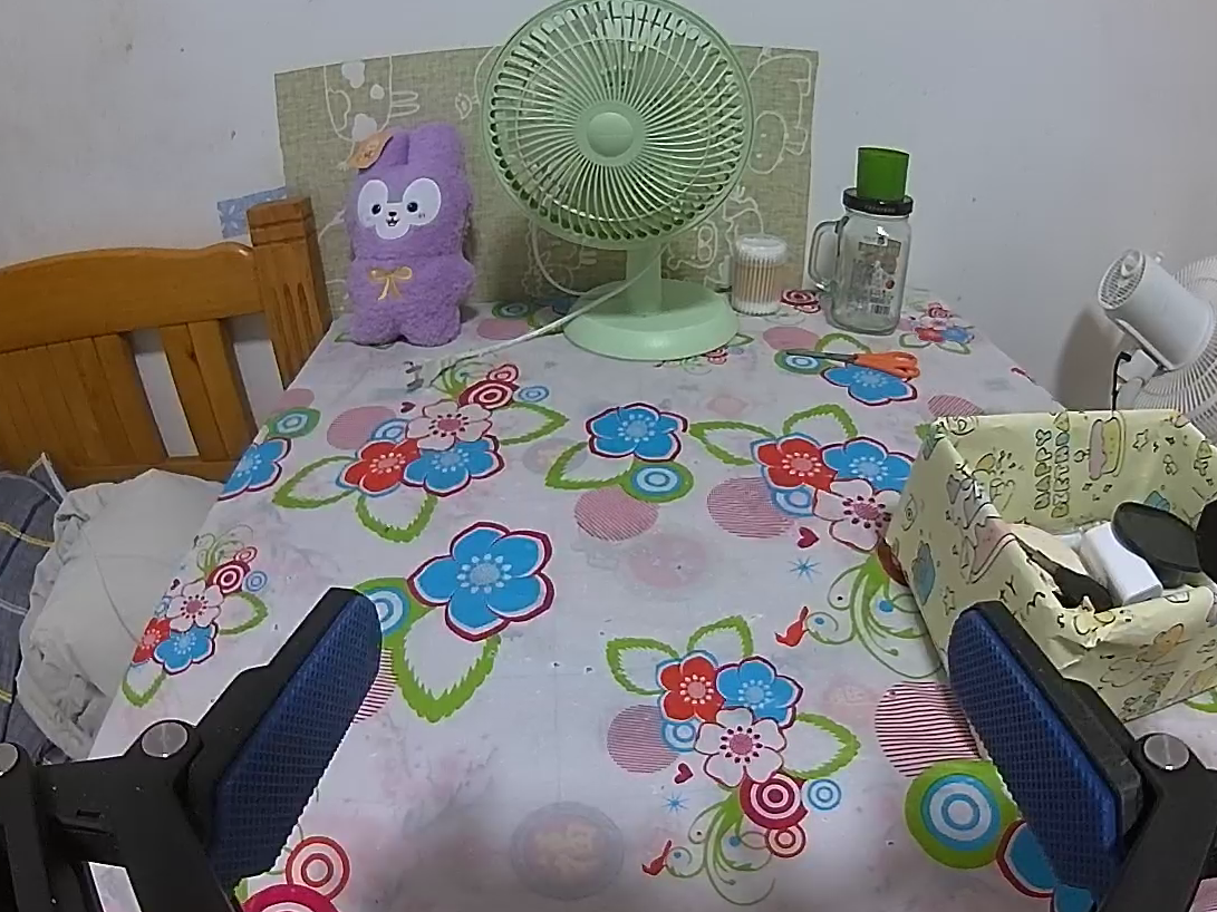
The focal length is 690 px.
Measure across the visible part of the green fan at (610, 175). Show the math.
Actual size ≈ 20.0 cm
Edge pixels: (498, 175), (740, 175)
Size in pixels = 740 - 498 = 242 px
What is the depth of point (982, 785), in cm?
25.3
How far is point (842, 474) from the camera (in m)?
0.47
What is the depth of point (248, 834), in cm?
6.2
